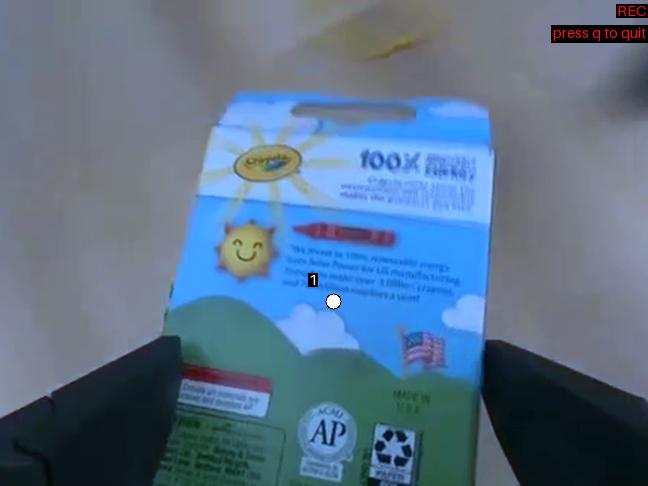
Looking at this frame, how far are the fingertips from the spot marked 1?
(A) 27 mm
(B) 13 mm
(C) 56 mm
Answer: B
